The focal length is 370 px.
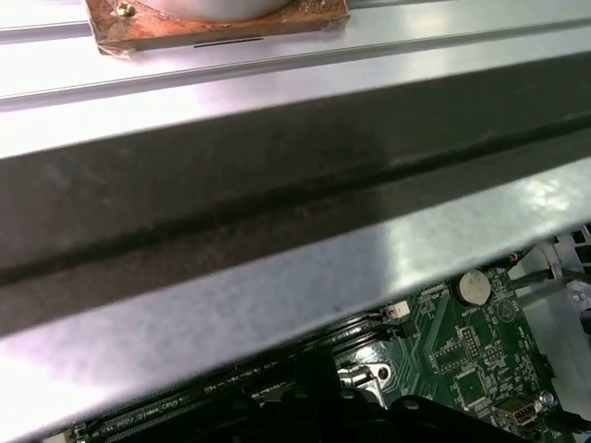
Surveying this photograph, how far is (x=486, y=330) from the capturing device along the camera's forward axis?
0.660ft

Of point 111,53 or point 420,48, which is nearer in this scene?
point 111,53

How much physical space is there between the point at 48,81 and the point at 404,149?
0.736 feet

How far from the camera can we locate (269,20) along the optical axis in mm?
223

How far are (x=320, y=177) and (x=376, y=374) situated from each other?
0.172 m

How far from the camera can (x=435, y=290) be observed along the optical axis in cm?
19.9

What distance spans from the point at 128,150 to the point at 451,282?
205mm

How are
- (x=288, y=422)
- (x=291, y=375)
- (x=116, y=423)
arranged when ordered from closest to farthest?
(x=288, y=422) → (x=116, y=423) → (x=291, y=375)

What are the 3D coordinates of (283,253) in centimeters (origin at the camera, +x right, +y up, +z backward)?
(-0.1, -0.2, -2.9)

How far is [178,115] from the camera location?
207 millimetres

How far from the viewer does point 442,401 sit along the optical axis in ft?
0.610

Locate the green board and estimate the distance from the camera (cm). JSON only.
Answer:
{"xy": [462, 356], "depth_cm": 19.4}

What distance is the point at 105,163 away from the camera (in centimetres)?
2.6

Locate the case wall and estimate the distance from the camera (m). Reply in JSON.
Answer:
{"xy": [277, 185], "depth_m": 0.029}

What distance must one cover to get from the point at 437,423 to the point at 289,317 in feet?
0.256

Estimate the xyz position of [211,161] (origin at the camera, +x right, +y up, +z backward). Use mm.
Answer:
(-6, 5, -28)

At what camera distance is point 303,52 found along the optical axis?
0.235 m

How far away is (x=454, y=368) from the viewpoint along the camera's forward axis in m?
0.192

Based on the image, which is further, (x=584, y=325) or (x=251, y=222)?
(x=584, y=325)
